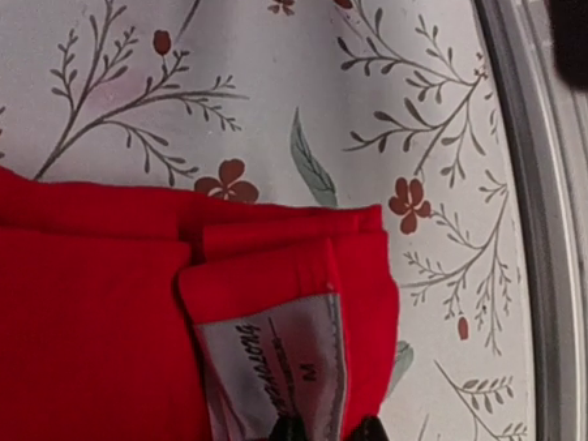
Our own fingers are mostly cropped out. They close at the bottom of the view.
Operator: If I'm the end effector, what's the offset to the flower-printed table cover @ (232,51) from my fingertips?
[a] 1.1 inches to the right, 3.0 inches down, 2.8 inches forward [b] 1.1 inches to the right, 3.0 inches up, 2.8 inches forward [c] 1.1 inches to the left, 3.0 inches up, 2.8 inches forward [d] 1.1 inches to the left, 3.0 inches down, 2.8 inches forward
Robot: [c]
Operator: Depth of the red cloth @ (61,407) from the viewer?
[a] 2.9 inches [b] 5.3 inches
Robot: [a]
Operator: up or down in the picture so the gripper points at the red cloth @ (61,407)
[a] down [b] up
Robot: [b]
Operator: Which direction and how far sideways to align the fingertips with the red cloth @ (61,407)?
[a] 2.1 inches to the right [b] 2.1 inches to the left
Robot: [b]
